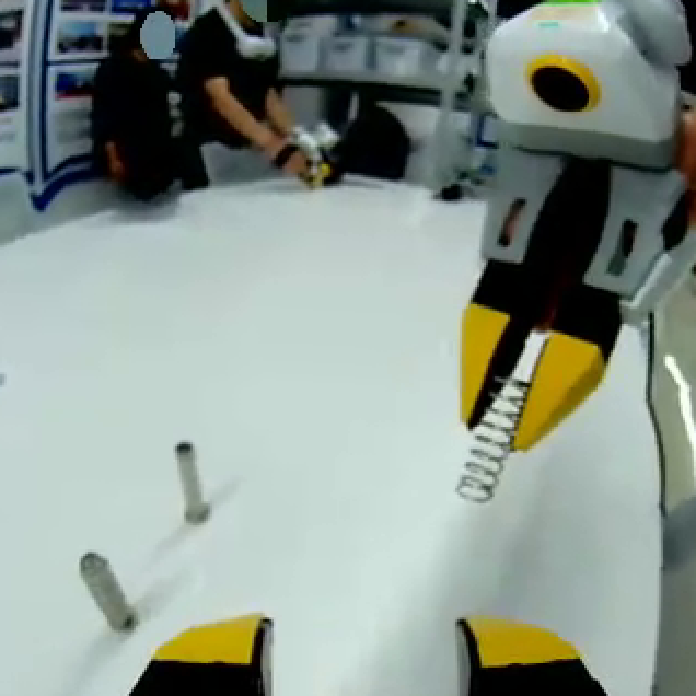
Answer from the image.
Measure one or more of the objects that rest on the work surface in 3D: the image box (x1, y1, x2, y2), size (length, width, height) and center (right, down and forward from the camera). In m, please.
1. metal cylindrical pin: [79, 552, 136, 630]; [0.016, 0.010, 0.056]; [-0.118, 0.118, 0.181] m
2. metal cylindrical pin: [175, 442, 210, 523]; [0.015, 0.007, 0.056]; [-0.092, 0.082, 0.255] m

